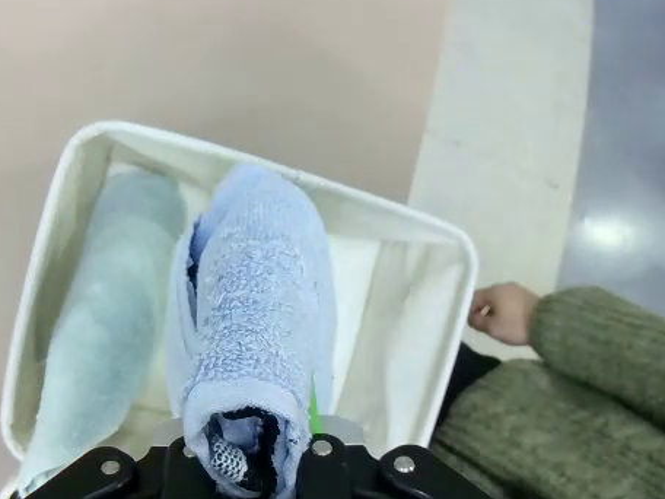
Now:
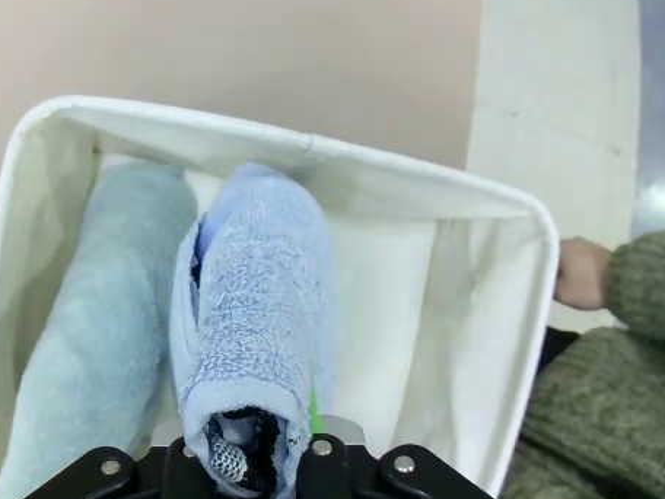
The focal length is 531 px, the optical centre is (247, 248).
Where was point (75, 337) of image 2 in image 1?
[100, 313]
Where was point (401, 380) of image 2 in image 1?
[343, 369]
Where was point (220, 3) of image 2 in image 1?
[220, 42]
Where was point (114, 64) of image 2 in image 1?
[125, 85]
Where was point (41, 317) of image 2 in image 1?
[58, 295]
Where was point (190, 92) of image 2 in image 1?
[187, 116]
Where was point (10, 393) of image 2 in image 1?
[36, 356]
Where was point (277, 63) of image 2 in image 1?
[262, 98]
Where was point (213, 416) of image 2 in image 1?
on the gripper
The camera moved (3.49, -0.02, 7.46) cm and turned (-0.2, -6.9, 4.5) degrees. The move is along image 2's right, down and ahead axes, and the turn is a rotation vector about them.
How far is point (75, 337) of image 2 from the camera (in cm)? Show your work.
Same point in image 1: (100, 313)
Lens distortion: too large to triangulate
Estimated depth ≈ 24.6 cm
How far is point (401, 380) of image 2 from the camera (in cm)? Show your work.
Same point in image 1: (343, 369)
Lens distortion: too large to triangulate
Estimated depth ≈ 37.5 cm
